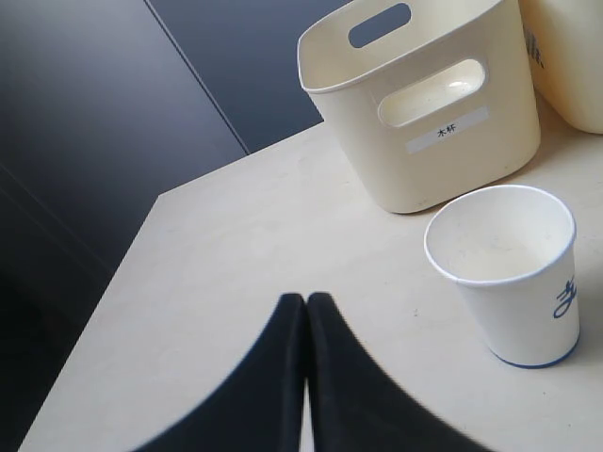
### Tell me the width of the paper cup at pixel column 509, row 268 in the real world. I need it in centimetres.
Roughly 6.9 cm.

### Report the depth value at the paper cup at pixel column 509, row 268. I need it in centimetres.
Roughly 30.1 cm.

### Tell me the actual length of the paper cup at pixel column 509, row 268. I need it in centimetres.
Roughly 10.9 cm.

